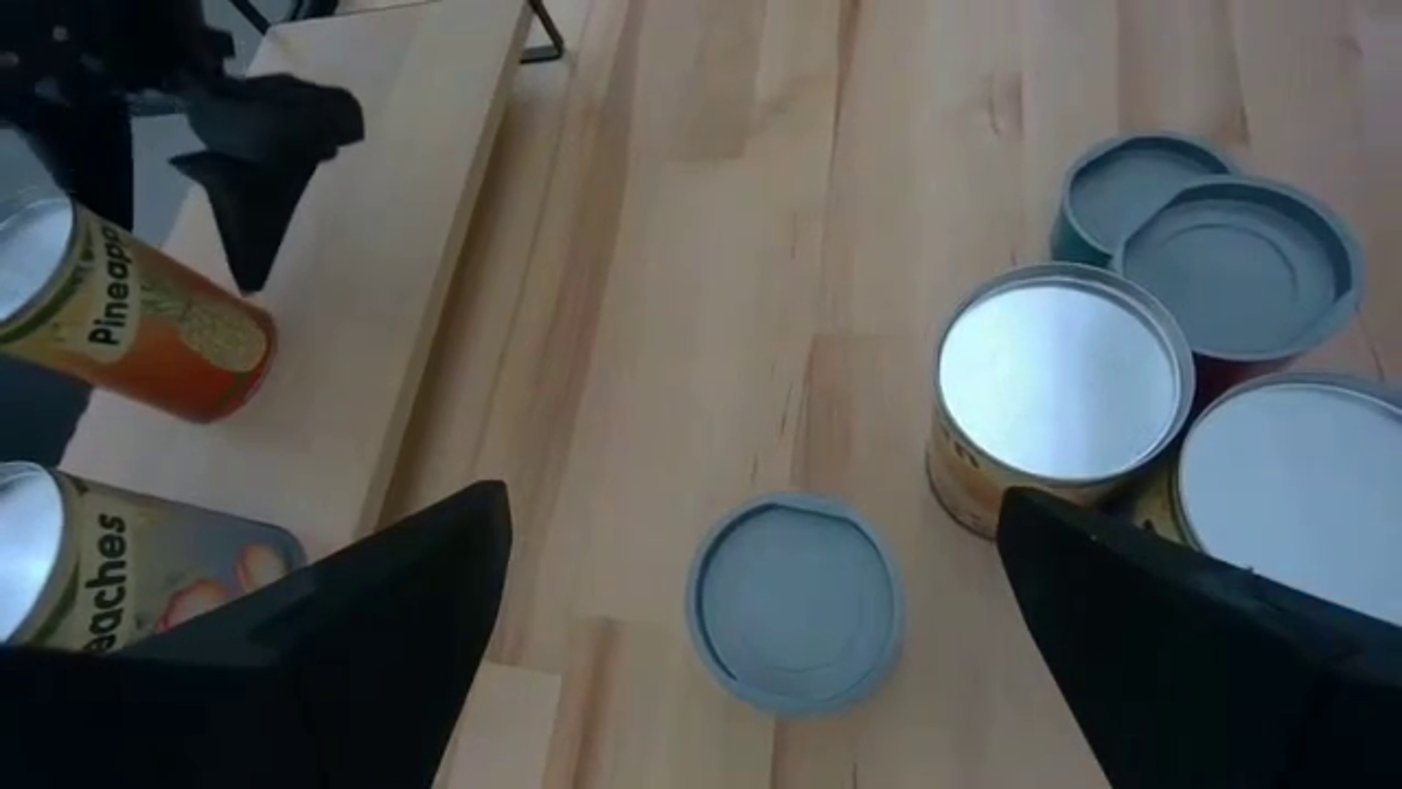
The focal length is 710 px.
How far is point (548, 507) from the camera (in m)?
0.337
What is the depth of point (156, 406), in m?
0.318
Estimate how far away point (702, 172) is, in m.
0.389
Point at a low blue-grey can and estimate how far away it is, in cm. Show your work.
Location: (794, 603)
Edges: (747, 510), (845, 706)
Apparent size = √((845 - 747)² + (706 - 510)²) = 219 px
Actual size ≈ 6.4 cm
Depth = focal length × actual size / apparent size = 710 × 6.4 / 219 = 20.7 cm
